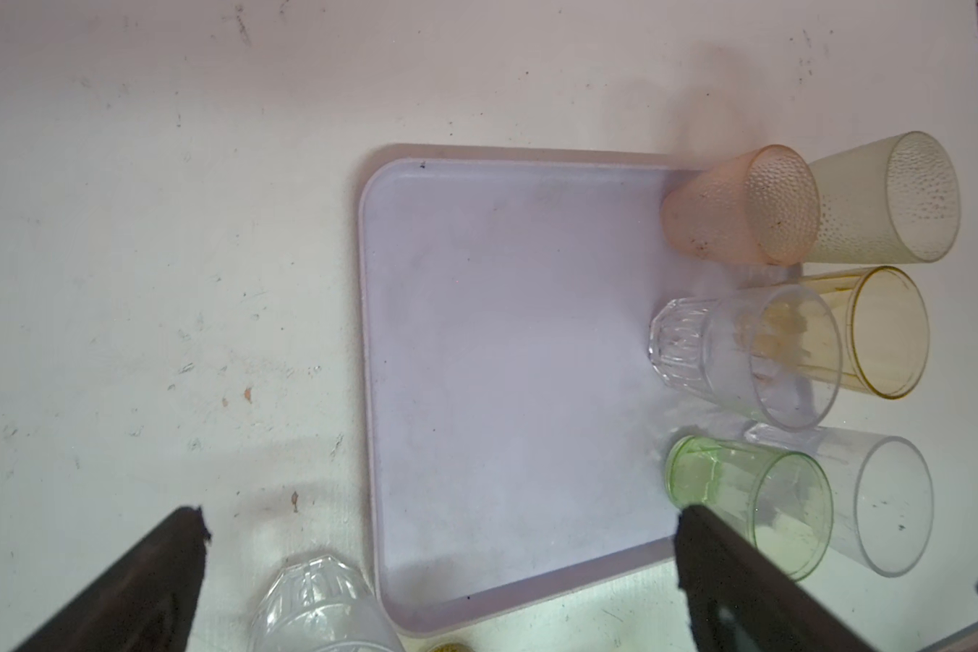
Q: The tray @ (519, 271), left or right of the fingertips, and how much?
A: Around 5.9 cm to the right.
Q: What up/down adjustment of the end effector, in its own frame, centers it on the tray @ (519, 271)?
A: You'd move 6.7 cm down.
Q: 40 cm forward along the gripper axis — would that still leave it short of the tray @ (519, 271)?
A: no
